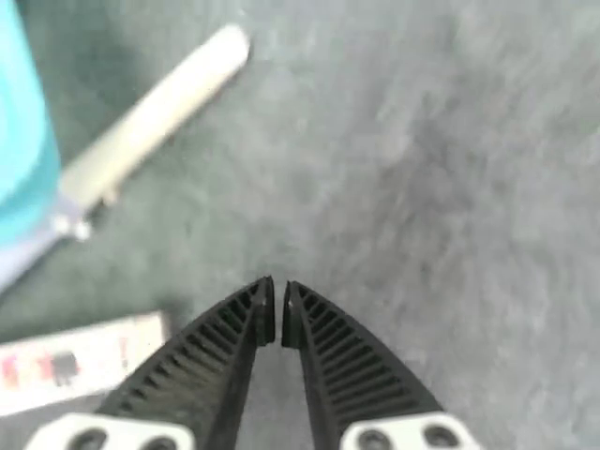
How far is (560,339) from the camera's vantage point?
15.4 centimetres

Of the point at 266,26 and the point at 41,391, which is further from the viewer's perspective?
the point at 266,26

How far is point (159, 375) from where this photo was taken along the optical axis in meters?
0.089

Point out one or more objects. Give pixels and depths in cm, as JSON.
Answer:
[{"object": "cream pen", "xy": [154, 107], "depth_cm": 13.0}, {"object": "eraser box", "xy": [75, 361], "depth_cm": 11.1}]

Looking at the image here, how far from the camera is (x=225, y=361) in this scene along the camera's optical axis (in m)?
0.095

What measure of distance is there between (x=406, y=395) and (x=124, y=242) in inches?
3.59

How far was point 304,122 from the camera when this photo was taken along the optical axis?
0.141 meters

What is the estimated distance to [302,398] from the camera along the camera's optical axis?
0.435 feet

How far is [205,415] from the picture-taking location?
0.260 feet

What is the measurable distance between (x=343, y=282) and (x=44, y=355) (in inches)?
3.41

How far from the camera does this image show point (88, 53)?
5.15 inches

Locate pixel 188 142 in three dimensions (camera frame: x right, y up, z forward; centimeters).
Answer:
(-3.8, 2.6, 13.4)

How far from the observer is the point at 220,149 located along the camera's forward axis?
0.443 ft

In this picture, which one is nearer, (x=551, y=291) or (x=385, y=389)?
(x=385, y=389)

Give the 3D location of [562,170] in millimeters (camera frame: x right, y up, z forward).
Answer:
(95, 21, 159)

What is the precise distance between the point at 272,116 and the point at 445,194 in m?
0.066

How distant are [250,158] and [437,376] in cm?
9.6

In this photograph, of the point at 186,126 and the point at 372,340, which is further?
the point at 186,126
